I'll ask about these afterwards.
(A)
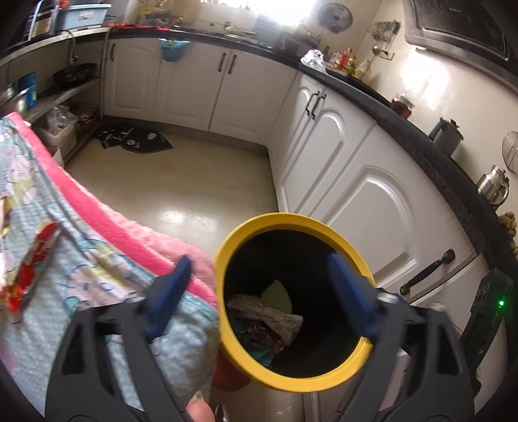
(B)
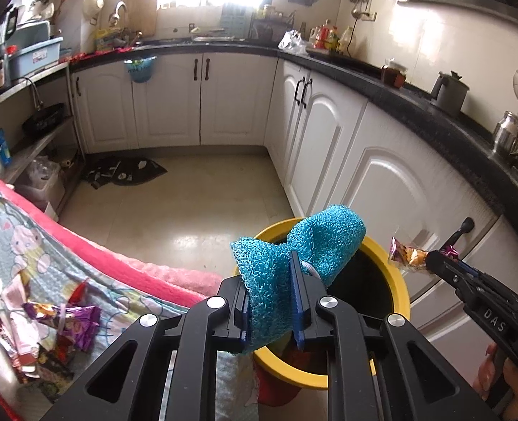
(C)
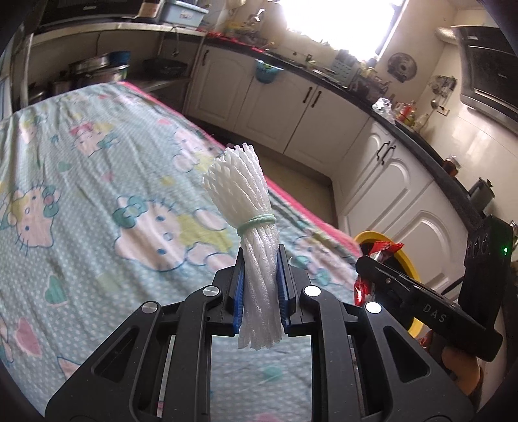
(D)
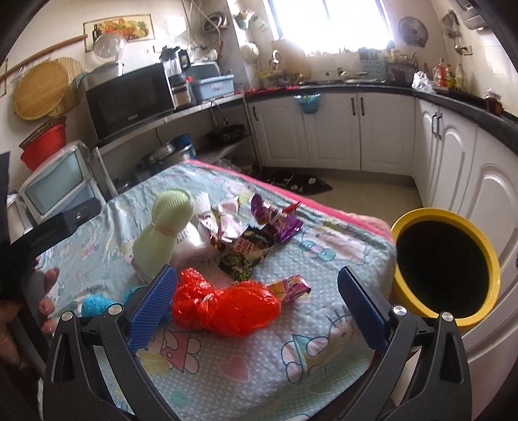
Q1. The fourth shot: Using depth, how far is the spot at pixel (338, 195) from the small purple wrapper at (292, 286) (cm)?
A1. 124.7

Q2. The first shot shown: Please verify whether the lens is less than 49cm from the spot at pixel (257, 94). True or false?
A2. false

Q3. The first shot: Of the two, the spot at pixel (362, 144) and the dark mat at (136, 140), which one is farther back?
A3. dark mat at (136, 140)

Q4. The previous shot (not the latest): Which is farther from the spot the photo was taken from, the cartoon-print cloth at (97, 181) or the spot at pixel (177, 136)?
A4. spot at pixel (177, 136)

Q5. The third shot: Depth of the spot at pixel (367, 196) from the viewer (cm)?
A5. 89.2

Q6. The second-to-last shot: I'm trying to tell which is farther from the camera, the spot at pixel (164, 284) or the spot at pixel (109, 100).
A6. spot at pixel (109, 100)

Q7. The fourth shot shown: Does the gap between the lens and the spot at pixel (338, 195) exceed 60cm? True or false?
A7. true

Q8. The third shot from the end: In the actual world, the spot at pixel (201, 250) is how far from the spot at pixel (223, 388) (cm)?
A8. 79.1

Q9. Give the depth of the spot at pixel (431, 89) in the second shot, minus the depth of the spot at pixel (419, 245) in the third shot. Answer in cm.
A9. 18.4

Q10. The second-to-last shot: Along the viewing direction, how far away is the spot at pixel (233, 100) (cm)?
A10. 125.0

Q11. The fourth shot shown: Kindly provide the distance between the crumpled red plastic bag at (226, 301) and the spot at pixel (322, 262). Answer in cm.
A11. 13.4

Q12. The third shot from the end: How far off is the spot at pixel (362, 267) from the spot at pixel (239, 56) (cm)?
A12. 114.6

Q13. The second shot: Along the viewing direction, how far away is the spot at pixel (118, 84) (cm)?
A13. 89.8

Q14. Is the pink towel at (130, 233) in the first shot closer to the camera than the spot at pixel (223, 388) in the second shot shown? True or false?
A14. false

